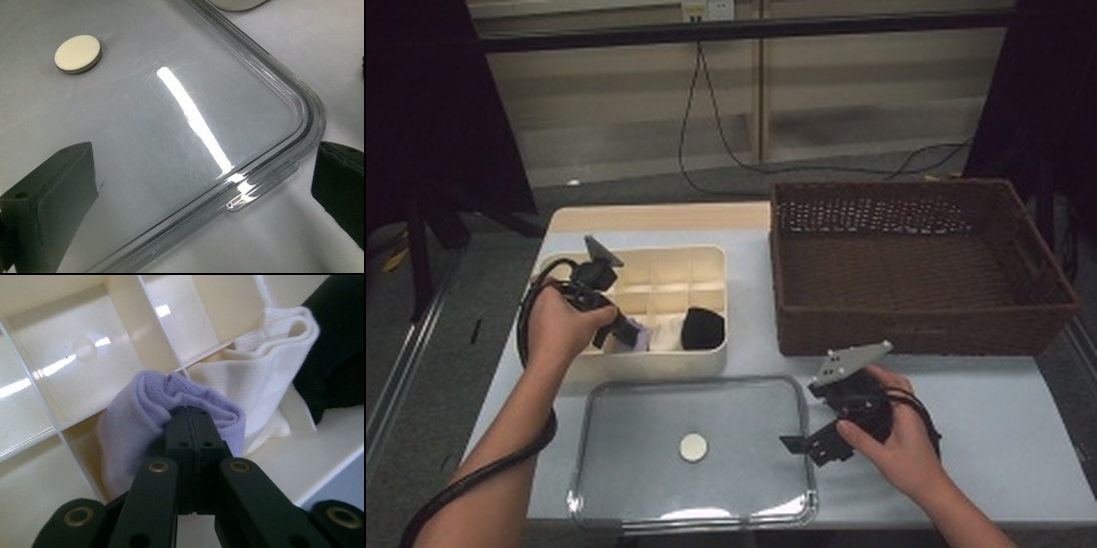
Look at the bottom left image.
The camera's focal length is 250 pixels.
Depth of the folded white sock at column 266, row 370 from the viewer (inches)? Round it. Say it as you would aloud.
Four inches.
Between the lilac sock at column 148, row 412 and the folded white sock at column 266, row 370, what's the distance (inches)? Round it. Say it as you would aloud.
Two inches.
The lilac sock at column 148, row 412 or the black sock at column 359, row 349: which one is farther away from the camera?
The black sock.
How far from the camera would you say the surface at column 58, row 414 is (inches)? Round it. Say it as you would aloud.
Five inches.
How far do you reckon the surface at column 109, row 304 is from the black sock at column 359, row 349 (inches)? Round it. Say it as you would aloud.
Five inches.
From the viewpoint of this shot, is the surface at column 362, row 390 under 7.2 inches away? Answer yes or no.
Yes.
